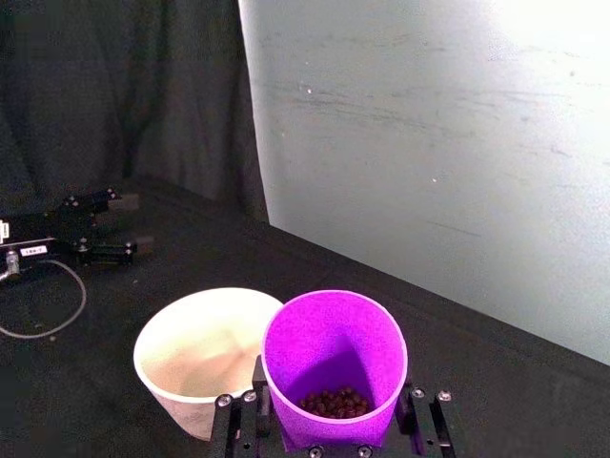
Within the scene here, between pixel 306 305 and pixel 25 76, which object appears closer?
pixel 306 305

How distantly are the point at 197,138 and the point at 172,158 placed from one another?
82mm

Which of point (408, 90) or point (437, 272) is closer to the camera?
point (408, 90)

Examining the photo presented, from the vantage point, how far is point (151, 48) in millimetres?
812

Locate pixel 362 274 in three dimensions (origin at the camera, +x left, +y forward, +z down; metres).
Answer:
(-0.081, 0.518, 0.062)

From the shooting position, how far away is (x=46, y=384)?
360 mm

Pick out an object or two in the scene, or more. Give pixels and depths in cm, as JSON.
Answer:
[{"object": "cup", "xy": [334, 354], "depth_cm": 16.5}]

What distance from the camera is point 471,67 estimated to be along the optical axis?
0.627m

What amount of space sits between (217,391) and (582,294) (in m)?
0.636

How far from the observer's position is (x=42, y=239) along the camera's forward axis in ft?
1.235

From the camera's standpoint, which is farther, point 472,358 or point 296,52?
point 296,52

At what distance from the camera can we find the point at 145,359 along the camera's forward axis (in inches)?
11.91

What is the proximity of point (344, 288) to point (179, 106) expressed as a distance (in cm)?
65.1

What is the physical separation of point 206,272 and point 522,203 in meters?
0.544

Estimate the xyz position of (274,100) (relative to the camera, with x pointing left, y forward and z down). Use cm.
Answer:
(7.3, 93.5, -32.1)

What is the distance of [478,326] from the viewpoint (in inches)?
16.76

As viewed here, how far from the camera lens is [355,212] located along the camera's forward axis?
0.898m

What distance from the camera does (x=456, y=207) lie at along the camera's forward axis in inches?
28.84
